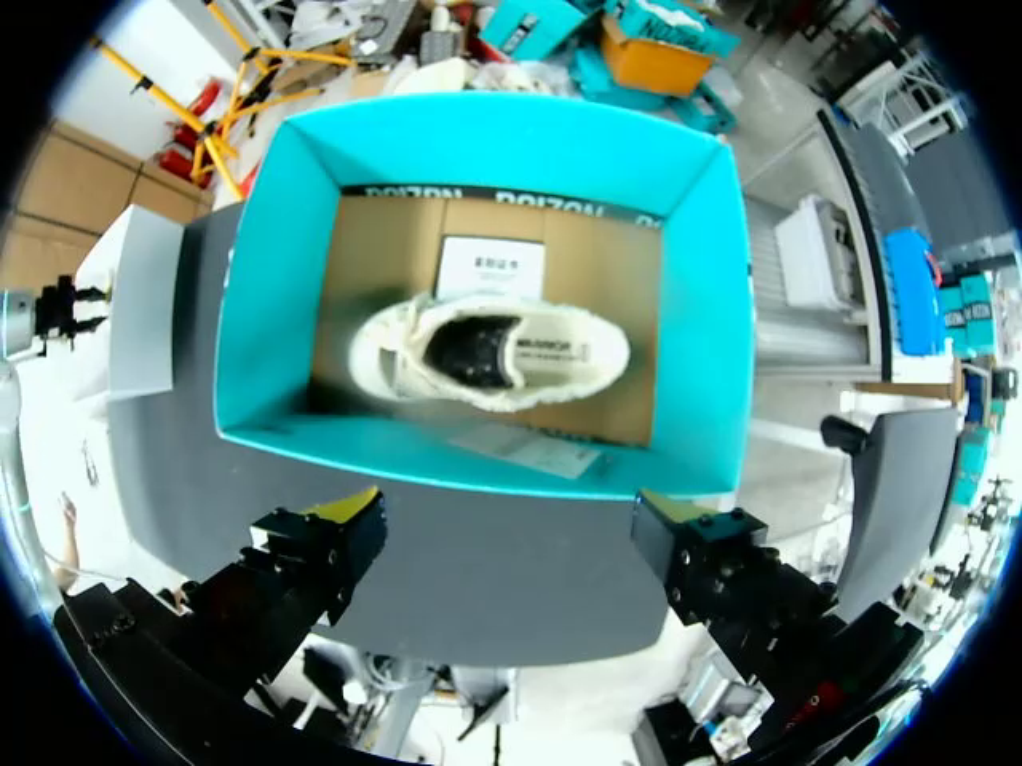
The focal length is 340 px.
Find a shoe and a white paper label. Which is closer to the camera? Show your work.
Shoe: pixel (491, 351), depth ≈ 26.0 cm
White paper label: pixel (476, 264), depth ≈ 34.0 cm
Depths: 26.0 < 34.0
Closer: shoe
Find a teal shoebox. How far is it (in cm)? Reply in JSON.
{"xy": [540, 147], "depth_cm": 24.7}
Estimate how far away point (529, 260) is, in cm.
33.9
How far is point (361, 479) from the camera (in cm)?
34.6
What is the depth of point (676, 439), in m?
0.286
